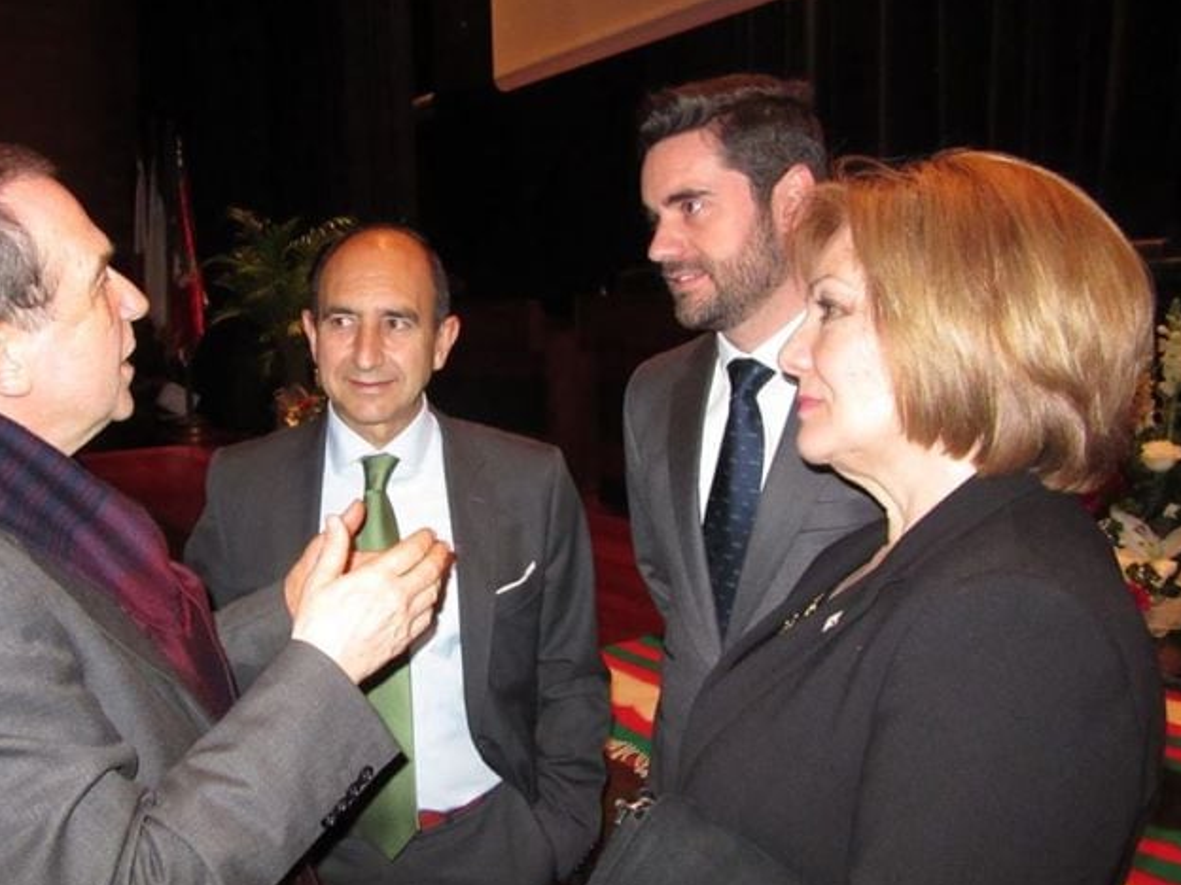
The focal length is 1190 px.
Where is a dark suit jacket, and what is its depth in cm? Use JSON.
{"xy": [494, 589], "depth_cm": 121.8}
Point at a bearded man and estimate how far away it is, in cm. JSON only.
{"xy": [725, 381], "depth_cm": 130.3}
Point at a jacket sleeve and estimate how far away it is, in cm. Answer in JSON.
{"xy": [568, 683], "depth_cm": 128.4}
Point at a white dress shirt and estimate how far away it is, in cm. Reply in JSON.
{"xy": [441, 640], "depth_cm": 121.7}
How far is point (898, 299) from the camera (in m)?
0.815
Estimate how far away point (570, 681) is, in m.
1.287
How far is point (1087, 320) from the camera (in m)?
0.780
